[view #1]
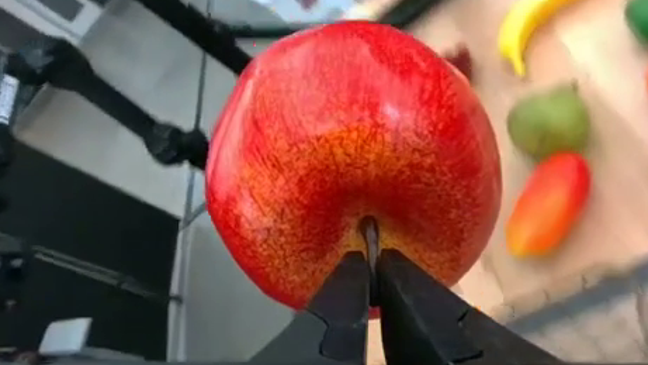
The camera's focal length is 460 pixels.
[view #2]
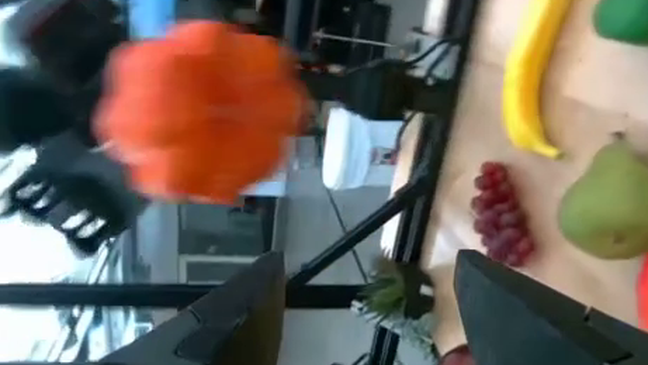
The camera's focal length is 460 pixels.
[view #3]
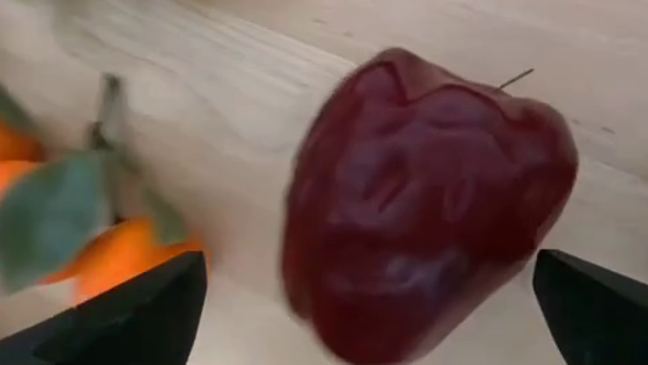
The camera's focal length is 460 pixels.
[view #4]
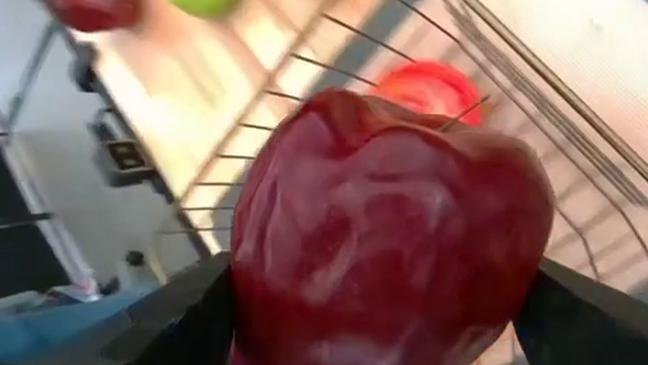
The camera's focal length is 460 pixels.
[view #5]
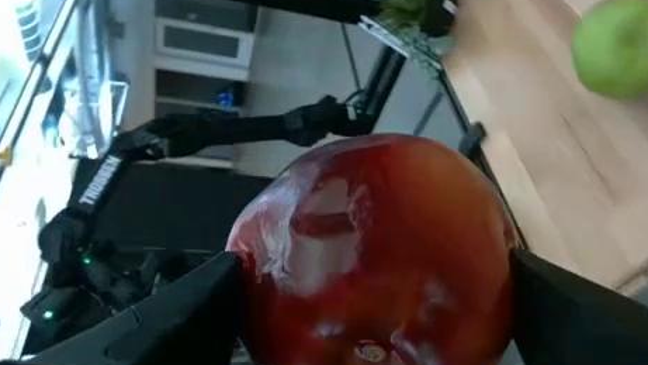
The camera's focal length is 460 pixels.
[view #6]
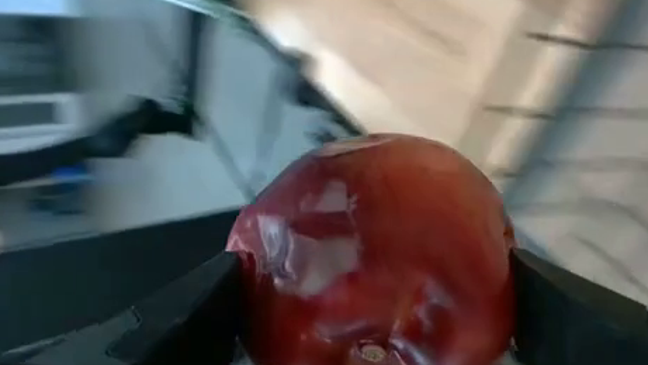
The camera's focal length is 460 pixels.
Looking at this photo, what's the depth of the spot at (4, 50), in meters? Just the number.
4.56
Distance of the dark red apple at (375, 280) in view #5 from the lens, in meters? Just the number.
0.08
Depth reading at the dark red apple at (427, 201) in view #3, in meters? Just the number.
0.09
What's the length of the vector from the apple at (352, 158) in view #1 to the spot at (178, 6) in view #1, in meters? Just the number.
0.70
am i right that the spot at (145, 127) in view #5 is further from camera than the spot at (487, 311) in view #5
Yes
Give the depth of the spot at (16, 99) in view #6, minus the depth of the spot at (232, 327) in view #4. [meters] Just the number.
4.63
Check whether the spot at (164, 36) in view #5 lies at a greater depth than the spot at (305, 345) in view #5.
Yes
